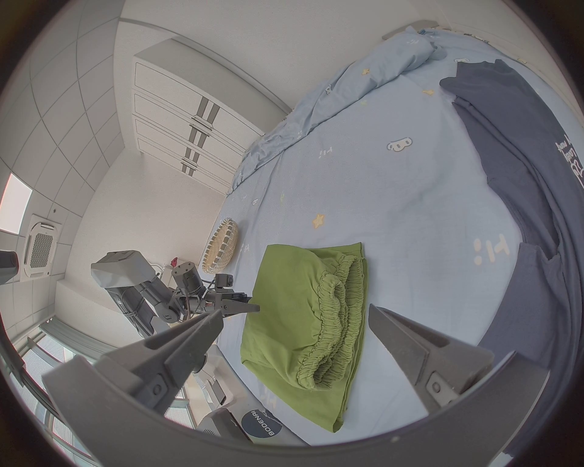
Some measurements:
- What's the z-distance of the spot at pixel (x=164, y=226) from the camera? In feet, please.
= 8.3
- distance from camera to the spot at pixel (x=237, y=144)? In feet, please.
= 4.7
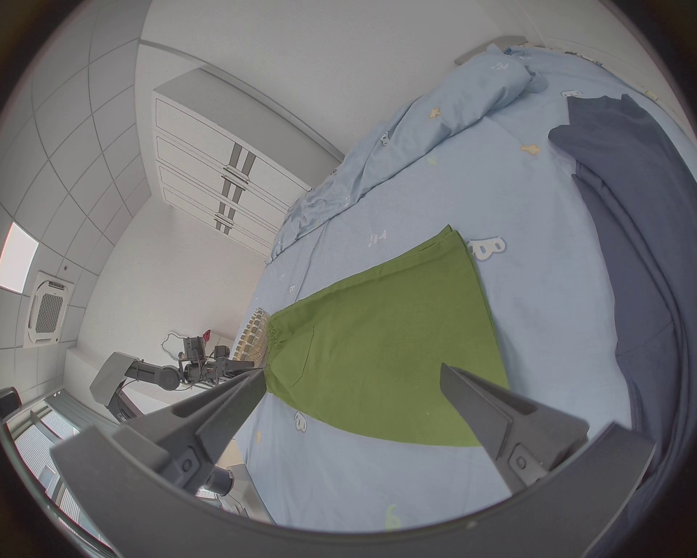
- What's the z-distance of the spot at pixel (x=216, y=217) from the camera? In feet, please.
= 6.1
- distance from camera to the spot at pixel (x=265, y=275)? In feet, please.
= 4.1
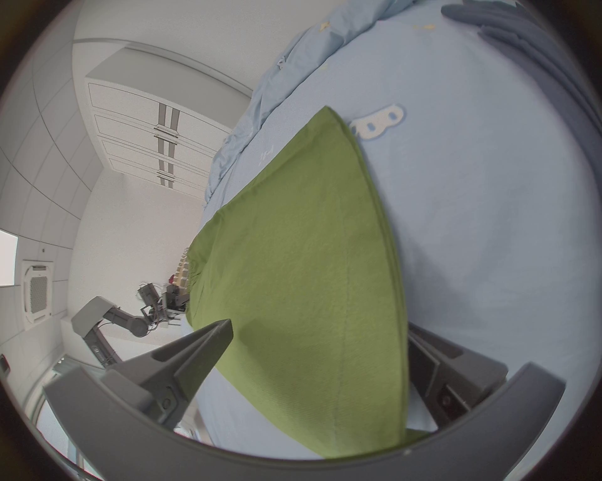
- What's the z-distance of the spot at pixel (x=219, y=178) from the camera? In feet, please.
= 2.5
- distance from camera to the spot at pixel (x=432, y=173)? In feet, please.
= 0.2
